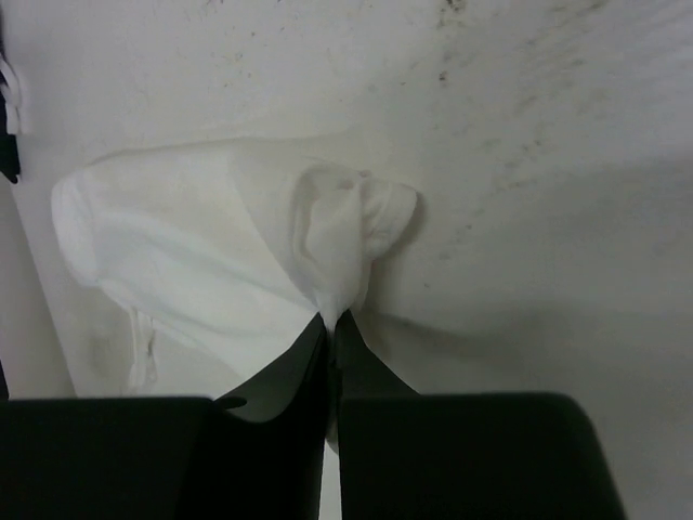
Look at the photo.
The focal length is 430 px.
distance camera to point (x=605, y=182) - 9.1 cm
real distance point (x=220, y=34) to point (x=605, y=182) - 15.5 cm
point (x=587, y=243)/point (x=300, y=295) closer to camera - Point (x=587, y=243)
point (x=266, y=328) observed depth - 19.7 cm
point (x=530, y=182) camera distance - 10.2 cm
